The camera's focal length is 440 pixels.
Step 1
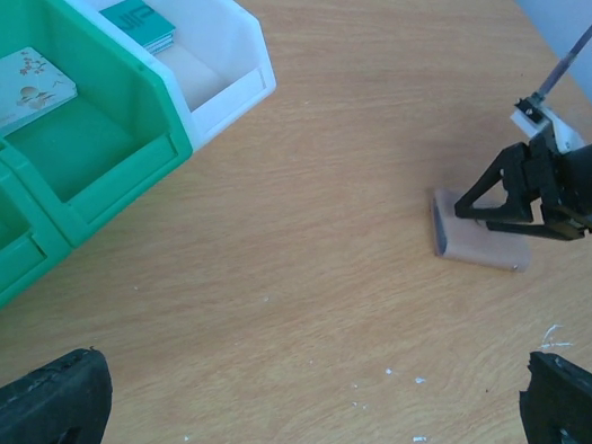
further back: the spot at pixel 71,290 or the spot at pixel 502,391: spot at pixel 502,391
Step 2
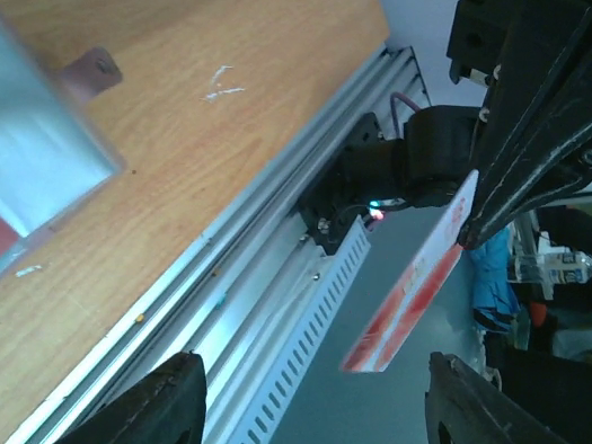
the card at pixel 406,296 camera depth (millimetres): 117
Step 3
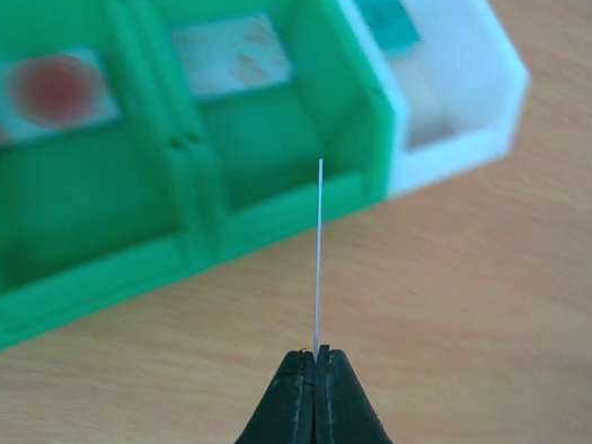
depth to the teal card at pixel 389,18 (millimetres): 366
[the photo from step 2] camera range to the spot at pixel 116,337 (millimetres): 267
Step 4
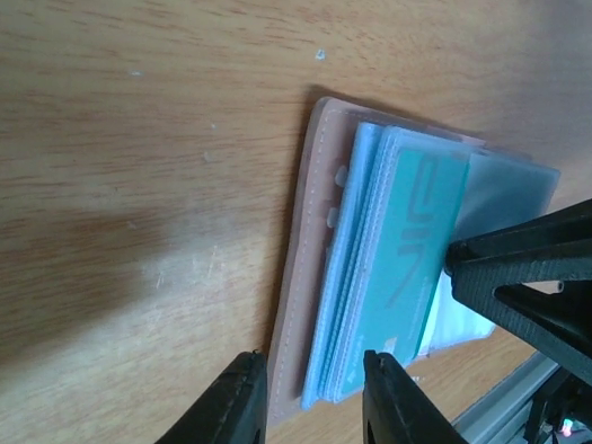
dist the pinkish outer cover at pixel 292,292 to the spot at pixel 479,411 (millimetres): 249
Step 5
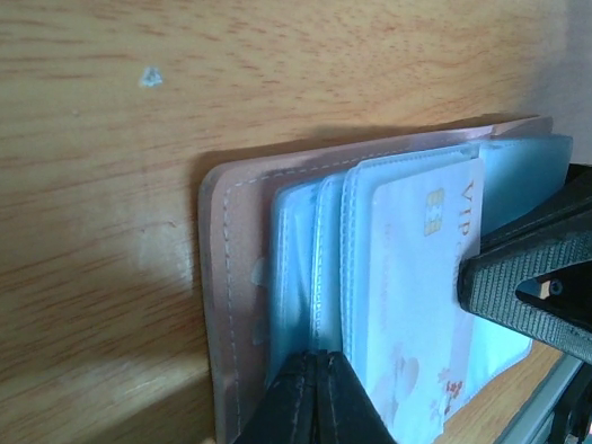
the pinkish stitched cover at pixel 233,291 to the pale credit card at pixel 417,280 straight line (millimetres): 52
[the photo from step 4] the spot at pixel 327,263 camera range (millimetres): 133
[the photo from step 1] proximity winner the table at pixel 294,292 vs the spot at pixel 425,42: table at pixel 294,292
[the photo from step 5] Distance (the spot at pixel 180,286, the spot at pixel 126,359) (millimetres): 14
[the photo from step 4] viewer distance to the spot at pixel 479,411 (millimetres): 311
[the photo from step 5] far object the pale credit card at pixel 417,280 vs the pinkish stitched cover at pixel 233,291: pale credit card
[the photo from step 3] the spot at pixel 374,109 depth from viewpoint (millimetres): 263
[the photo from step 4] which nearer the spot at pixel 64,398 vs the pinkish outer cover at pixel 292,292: spot at pixel 64,398
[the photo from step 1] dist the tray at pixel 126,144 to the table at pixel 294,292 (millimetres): 189
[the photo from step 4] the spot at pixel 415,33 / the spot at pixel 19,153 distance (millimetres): 121
